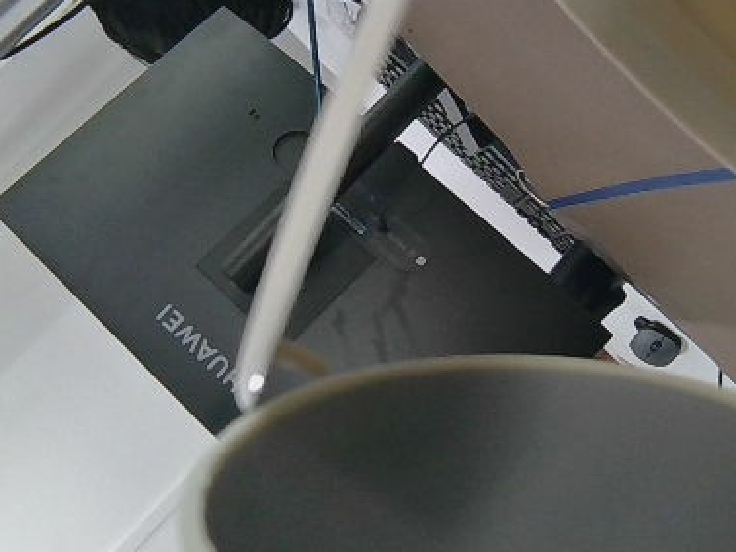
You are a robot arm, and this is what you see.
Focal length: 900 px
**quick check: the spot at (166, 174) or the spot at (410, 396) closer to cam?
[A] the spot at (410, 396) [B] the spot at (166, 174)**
A

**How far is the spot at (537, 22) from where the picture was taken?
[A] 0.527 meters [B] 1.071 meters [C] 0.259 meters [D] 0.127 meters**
A

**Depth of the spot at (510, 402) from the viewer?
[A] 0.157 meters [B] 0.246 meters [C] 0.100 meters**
A

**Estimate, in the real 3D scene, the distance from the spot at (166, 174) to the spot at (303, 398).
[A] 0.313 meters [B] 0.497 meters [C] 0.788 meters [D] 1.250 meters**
C

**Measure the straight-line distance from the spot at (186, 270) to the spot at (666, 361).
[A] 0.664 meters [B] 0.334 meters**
A

